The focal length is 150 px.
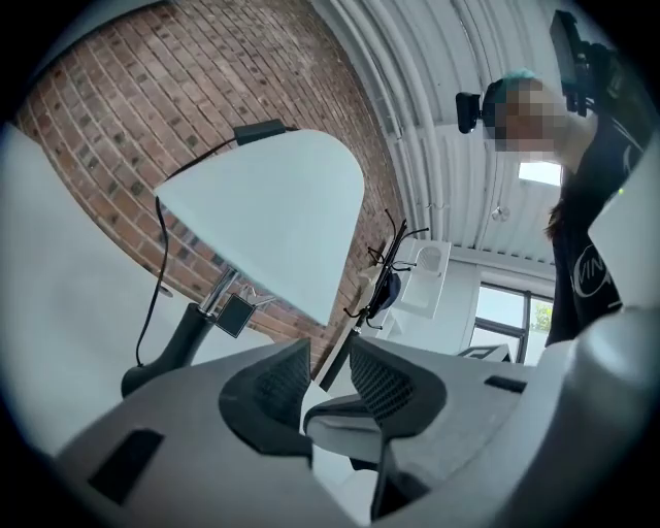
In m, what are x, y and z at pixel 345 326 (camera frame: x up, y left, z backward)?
(-0.491, -0.108, -1.128)

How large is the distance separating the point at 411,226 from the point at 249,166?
228.2cm

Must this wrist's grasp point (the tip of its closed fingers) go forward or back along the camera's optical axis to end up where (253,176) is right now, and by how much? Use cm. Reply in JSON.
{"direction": "back", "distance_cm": 2.3}

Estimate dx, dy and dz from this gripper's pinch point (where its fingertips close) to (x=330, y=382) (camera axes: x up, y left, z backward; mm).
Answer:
(-508, 14, -511)

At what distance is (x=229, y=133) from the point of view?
41.8cm

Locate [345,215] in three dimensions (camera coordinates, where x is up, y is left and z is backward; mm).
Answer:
(45, -14, -147)

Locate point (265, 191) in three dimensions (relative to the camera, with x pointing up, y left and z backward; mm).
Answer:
(45, 42, -90)

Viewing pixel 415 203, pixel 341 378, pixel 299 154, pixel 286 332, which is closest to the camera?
pixel 299 154

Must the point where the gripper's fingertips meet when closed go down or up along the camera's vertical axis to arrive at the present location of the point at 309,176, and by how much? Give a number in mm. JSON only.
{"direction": "up", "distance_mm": 120}

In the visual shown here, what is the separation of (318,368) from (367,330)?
0.51 m

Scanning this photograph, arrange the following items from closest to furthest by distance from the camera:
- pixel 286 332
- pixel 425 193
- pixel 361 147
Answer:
pixel 286 332 < pixel 361 147 < pixel 425 193

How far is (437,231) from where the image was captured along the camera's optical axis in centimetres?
172.6

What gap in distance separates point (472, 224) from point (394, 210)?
1.32m

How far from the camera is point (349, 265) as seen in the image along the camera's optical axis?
44.15 inches

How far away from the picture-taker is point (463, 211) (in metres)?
1.69

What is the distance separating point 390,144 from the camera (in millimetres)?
1281

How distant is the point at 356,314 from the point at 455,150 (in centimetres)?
194.5

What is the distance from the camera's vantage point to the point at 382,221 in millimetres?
1406

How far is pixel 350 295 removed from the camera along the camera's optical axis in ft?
3.96

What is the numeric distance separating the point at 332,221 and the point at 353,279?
1.09m

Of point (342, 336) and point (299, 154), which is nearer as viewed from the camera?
point (299, 154)

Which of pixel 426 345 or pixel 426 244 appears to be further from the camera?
pixel 426 345

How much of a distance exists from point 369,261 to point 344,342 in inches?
31.81

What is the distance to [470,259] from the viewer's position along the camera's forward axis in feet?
6.48

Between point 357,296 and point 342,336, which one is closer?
point 342,336

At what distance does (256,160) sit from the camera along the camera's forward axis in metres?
0.09

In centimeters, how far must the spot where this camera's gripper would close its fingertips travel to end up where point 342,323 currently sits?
118.5
